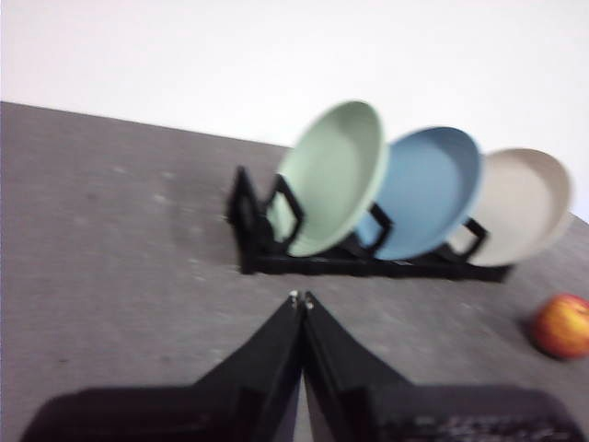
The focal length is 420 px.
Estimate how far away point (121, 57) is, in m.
0.69
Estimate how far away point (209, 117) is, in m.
0.80
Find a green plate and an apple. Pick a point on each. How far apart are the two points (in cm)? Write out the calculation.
Green plate: at (336, 174), depth ~ 52.1 cm
Apple: at (563, 327), depth ~ 47.6 cm
Difference across the image ~ 31.1 cm
Depth difference = 52.1 - 47.6 = 4.5 cm
Total distance = sqrt(difference across the image**2 + depth difference**2) = sqrt(31.1**2 + 4.5**2) = 31.4 cm
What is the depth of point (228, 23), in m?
0.72
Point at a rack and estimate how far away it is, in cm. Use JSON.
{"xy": [368, 263], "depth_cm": 52.7}
